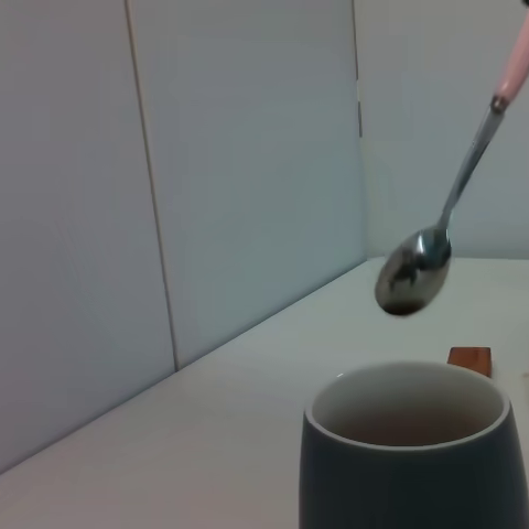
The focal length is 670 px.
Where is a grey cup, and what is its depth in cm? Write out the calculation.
Pixel: (462, 482)
Opposite edges: (302, 445), (519, 445)
Size in the image = 519 − 302 = 217 px
Physical size ≈ 8.0 cm
Distance = focal length × physical size ÷ size in the image = 670 × 8.0 ÷ 217 = 24.7 cm
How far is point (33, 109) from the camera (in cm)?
43.6
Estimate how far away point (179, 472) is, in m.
0.401
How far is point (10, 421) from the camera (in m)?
0.426
